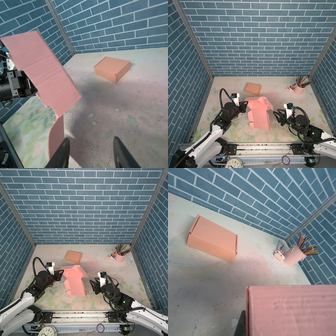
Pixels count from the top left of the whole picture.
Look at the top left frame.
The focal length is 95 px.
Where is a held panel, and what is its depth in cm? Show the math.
Location: (40, 69)
Edges: (28, 78), (57, 58)
Size in pixels = √((57 - 28)² + (78 - 58)²) = 35 px
Actual size ≈ 4.1 cm
Distance from the camera = focal length × actual size / size in pixels = 95 × 4.1 / 35 = 11.1 cm
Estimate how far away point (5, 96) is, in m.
0.25
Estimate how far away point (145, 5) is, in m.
0.44
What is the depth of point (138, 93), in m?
0.36
